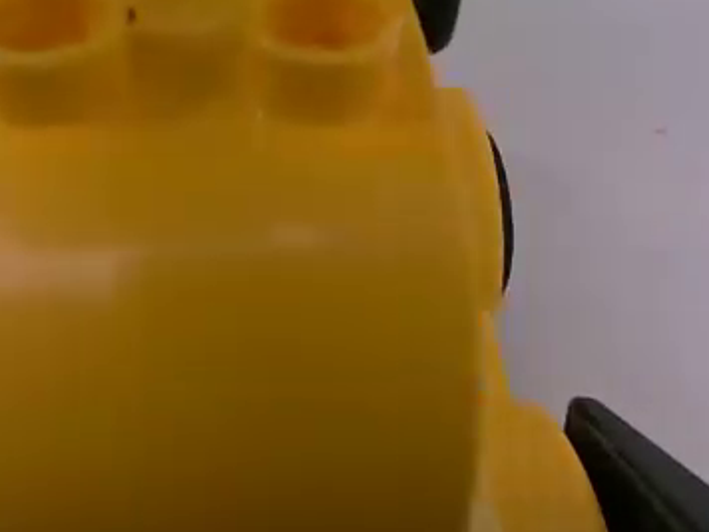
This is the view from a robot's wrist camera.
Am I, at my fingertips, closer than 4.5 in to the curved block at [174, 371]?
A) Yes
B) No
A
